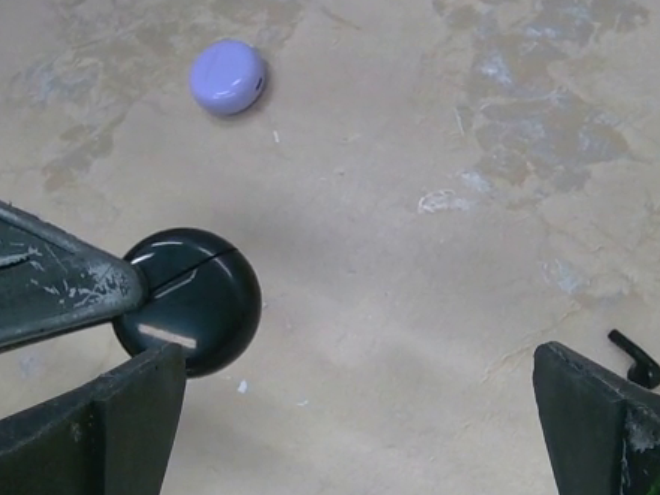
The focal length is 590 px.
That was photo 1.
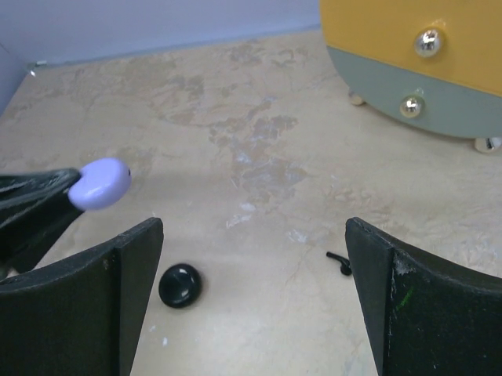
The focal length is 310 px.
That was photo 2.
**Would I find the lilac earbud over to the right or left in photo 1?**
left

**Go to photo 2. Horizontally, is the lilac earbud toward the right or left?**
left

